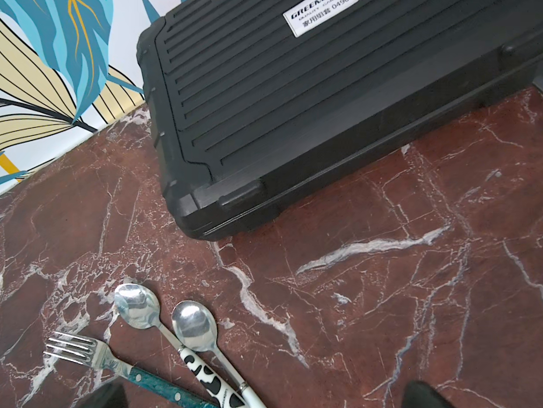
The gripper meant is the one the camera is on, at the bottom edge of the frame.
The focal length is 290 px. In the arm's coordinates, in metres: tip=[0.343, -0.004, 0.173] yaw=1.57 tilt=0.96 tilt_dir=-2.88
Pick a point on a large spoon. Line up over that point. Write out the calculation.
Large spoon: pixel (135, 301)
Where the gripper would land: (332, 388)
Error right in the image ≈ -0.182 m
Error up in the image ≈ 0.070 m
Image right, in the arm's axes = (cos(yaw), sin(yaw)) = (cos(1.57), sin(1.57)) = (0.001, 1.000)
Image up, in the arm's axes = (-sin(yaw), cos(yaw)) = (-1.000, 0.001)
Move = error right × image right + error up × image up = -0.182 × (0.001, 1.000) + 0.070 × (-1.000, 0.001) = (-0.070, -0.182) m
New position = tip + move = (0.343, -0.004) + (-0.070, -0.182) = (0.273, -0.186) m
Distance to move = √((-0.070)² + (-0.182)²) = 0.195 m
Already lined up (within 0.02 m)? 0.195 ≥ 0.02, so no
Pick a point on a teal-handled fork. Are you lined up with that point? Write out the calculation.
Teal-handled fork: pixel (83, 350)
Where the gripper would land: (332, 388)
Error right in the image ≈ -0.263 m
Error up in the image ≈ 0.031 m
Image right, in the arm's axes = (cos(yaw), sin(yaw)) = (cos(1.57), sin(1.57)) = (0.001, 1.000)
Image up, in the arm's axes = (-sin(yaw), cos(yaw)) = (-1.000, 0.001)
Move = error right × image right + error up × image up = -0.263 × (0.001, 1.000) + 0.031 × (-1.000, 0.001) = (-0.031, -0.263) m
New position = tip + move = (0.343, -0.004) + (-0.031, -0.263) = (0.312, -0.267) m
Distance to move = √((-0.031)² + (-0.263)²) = 0.265 m
Lined up (within 0.02 m)? 0.265 ≥ 0.02, so no
